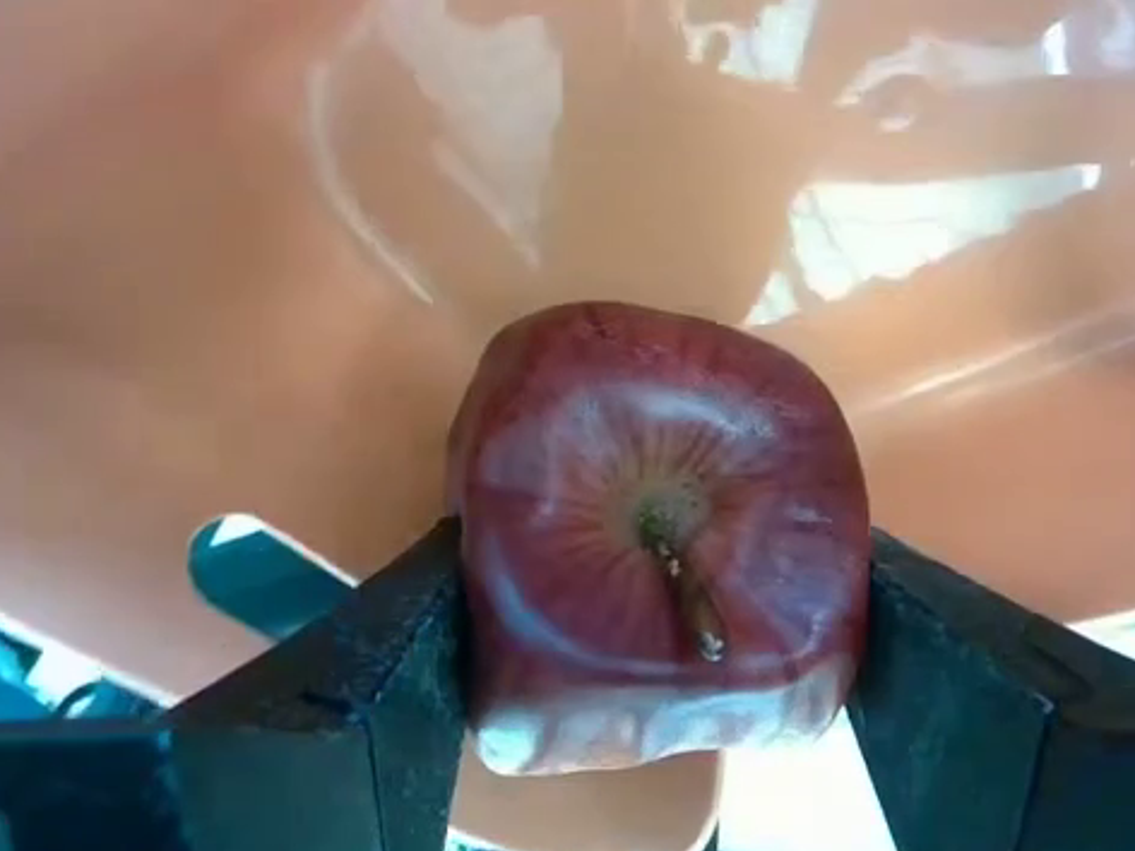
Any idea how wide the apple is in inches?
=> Looks like 1.9 inches.
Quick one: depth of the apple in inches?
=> It's roughly 3.7 inches from the lens.
